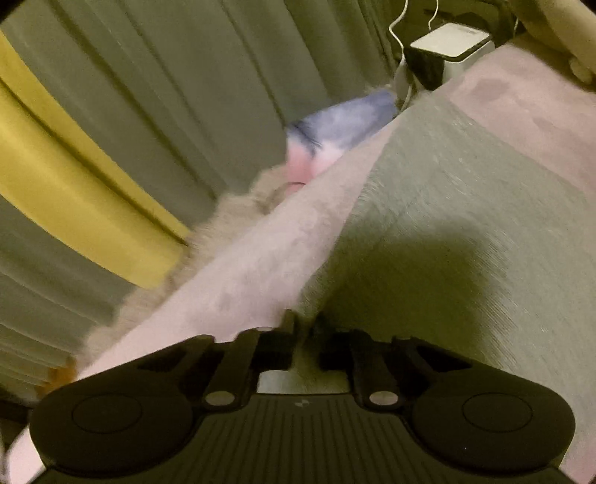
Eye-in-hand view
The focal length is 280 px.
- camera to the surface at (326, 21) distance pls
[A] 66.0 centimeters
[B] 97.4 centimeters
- [A] 66.0 centimeters
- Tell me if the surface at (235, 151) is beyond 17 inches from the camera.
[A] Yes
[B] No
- [A] Yes
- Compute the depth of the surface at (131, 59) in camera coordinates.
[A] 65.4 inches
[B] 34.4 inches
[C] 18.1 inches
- [C] 18.1 inches
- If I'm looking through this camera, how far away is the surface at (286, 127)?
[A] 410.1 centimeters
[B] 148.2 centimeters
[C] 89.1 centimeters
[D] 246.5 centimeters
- [C] 89.1 centimeters
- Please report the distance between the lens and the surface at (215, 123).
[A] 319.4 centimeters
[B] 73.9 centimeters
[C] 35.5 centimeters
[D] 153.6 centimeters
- [B] 73.9 centimeters
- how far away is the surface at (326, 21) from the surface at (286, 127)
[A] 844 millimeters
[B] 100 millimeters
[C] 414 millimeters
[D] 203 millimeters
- [C] 414 millimeters
